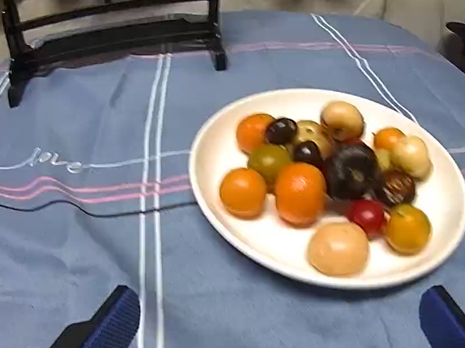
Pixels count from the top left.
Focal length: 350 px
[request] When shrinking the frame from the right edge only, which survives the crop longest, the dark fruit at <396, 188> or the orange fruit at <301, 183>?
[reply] the orange fruit
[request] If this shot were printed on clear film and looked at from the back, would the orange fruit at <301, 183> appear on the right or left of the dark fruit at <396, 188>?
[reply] right
